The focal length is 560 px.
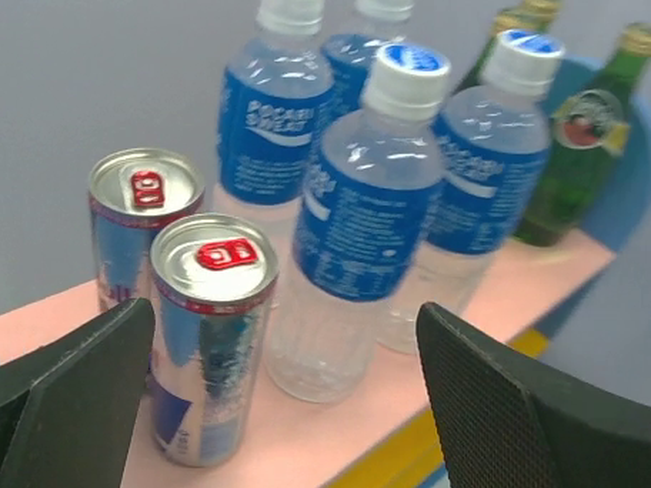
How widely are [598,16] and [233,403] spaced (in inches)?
31.28

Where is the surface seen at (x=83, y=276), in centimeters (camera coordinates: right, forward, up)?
(-33.6, 75.3, -4.5)

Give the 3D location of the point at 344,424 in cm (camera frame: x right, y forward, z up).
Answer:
(1.1, 33.4, -10.7)

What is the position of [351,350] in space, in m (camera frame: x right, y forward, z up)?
(0.014, 0.313, -0.059)

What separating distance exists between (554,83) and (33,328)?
42.8cm

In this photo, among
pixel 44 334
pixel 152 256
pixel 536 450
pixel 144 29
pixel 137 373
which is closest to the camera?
pixel 536 450

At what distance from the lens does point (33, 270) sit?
0.71m

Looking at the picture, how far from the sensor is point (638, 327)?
816 millimetres

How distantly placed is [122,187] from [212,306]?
0.255 feet

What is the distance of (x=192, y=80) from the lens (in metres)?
0.64

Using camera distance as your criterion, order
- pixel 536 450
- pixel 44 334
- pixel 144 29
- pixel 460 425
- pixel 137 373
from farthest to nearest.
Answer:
pixel 144 29 → pixel 44 334 → pixel 137 373 → pixel 460 425 → pixel 536 450

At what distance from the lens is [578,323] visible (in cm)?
90.6

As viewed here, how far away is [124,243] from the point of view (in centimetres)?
23.8

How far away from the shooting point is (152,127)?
0.66 meters

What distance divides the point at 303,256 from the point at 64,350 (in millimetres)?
180

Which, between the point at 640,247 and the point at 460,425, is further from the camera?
the point at 640,247

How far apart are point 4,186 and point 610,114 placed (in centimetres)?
61.1

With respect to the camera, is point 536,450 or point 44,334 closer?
point 536,450

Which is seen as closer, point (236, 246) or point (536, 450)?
point (536, 450)

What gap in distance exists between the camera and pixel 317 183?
25.3 centimetres

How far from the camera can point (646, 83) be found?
30.10 inches

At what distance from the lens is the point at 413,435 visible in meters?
0.48

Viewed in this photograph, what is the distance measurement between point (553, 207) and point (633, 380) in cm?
49.0
